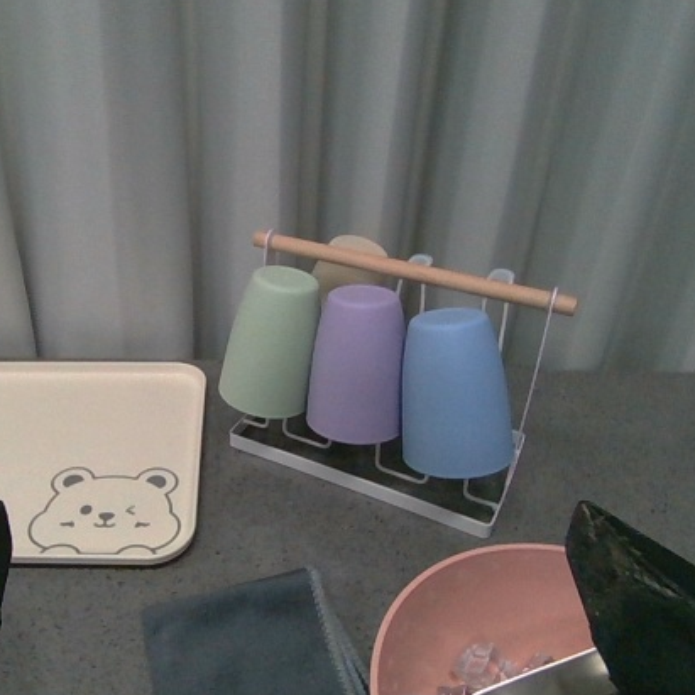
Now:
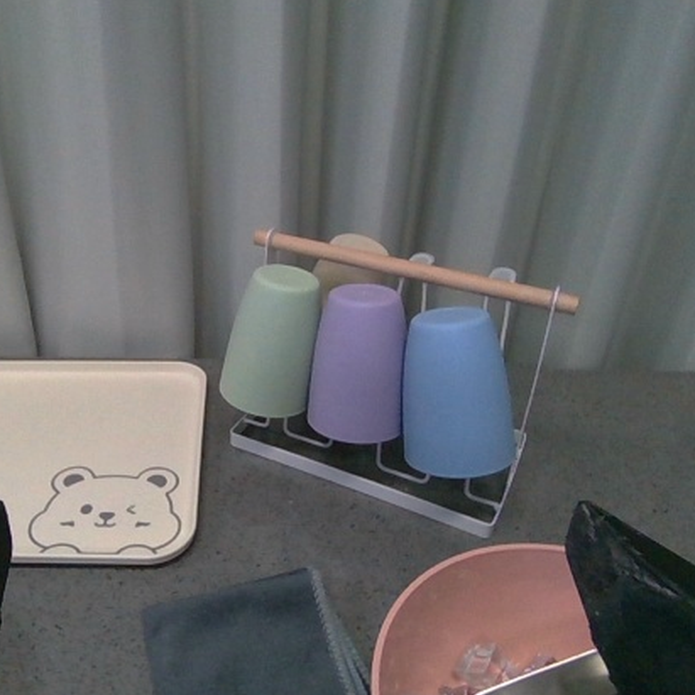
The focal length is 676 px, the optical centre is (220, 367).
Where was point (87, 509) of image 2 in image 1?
[86, 510]
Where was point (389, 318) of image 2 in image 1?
[388, 319]
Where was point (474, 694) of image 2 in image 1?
[472, 693]
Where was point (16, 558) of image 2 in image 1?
[15, 559]
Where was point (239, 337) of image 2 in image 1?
[238, 338]
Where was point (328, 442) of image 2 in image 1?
[327, 442]
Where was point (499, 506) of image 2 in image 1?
[498, 506]
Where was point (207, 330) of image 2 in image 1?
[206, 331]
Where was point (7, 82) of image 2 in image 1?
[7, 83]
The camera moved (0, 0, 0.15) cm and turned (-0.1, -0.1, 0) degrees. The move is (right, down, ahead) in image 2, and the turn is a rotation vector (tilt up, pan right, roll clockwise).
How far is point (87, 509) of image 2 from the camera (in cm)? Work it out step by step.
In image 1: (86, 510)
Lens distortion: small
Corrected for the turn = (86, 510) rotated by (0.1, 0.1, 0) degrees = (87, 509)
Disparity in x = 87 − 87 = 0 px, too small to triangulate
Estimated depth ≈ 53.6 cm
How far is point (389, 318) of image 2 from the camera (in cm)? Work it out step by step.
In image 1: (388, 319)
Lens distortion: small
Corrected for the turn = (388, 319) rotated by (0.1, 0.1, 0) degrees = (389, 318)
Disparity in x = 389 − 389 = 0 px, too small to triangulate
Estimated depth ≈ 48.4 cm
